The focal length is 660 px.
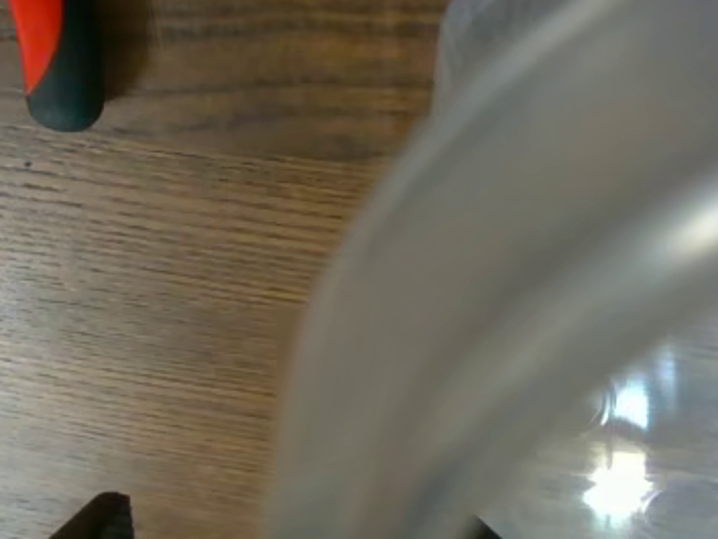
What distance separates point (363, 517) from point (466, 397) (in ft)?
0.140

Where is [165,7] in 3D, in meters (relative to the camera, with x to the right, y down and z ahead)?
(-0.032, -0.043, 0.106)

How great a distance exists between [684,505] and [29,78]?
158 mm

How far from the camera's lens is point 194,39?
10.9 centimetres

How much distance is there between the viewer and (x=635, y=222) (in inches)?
4.83

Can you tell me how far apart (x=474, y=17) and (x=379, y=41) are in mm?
15

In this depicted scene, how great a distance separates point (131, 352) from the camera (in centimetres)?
14.1

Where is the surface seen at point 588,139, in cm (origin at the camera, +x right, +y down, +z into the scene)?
(3.8, -2.2, 11.6)

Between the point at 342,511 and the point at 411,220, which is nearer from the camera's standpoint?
the point at 411,220

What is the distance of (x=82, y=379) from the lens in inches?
5.72

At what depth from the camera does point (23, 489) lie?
6.48 inches

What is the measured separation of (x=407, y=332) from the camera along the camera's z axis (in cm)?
13.4

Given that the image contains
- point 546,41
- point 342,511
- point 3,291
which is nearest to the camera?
point 546,41

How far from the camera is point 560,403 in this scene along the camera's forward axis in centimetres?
14.1

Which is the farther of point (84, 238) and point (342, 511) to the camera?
point (342, 511)

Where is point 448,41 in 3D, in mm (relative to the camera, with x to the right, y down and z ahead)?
(14, -36, 108)

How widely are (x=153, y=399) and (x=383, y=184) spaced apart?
0.241 ft

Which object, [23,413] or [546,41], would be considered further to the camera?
[23,413]

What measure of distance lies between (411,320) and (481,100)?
0.145 ft

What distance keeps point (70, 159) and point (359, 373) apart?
0.236 ft

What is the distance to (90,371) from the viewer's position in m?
0.144

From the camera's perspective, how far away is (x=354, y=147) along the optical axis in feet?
0.383

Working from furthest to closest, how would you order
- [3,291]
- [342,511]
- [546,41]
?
1. [342,511]
2. [3,291]
3. [546,41]
